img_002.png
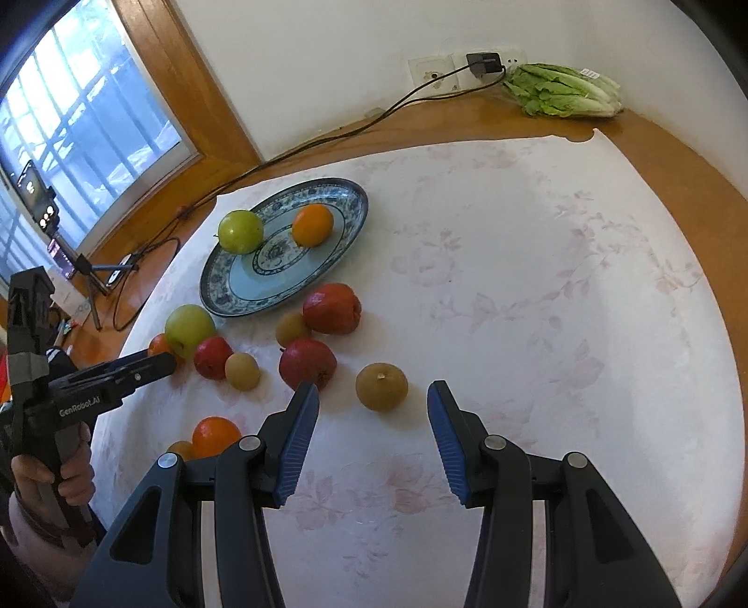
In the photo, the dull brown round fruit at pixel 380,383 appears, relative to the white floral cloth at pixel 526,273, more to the left.
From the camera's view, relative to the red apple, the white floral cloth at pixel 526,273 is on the right.
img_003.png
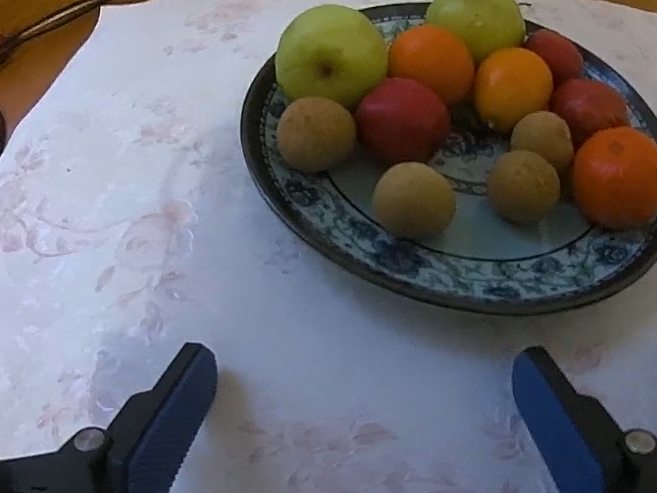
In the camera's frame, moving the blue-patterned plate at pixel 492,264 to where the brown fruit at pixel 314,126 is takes 55 millimeters to the left, 43 millimeters up and 2 millimeters forward.
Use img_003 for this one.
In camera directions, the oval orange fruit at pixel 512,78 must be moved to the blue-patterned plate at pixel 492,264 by 16 millimeters to the left, 68 millimeters down and 20 millimeters back.
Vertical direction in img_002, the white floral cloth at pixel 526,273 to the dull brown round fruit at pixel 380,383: down.
